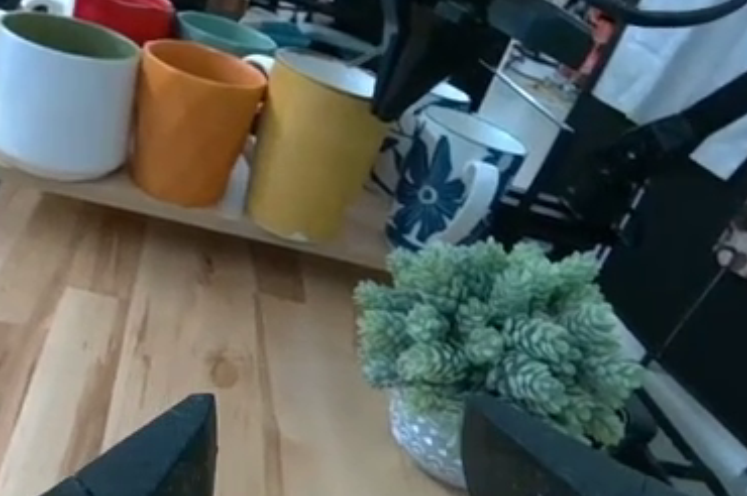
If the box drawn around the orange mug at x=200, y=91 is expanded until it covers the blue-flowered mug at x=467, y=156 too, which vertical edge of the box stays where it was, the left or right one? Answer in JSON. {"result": "left"}
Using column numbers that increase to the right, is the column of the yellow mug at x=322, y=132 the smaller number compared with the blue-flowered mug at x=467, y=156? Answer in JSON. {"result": "yes"}
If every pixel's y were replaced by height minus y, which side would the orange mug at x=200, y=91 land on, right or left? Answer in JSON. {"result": "left"}
